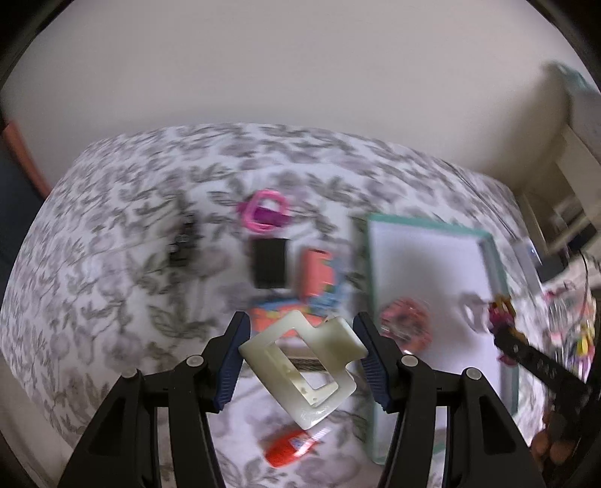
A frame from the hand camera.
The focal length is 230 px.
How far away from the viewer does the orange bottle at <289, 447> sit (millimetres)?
around 167 mm
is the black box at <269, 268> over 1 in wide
yes
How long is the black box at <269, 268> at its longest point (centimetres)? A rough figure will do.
around 6 cm
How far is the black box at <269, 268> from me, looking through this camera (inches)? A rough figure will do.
around 10 in
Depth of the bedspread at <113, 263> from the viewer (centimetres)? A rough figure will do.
around 26 cm
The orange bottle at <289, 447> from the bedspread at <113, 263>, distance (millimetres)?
around 335 mm
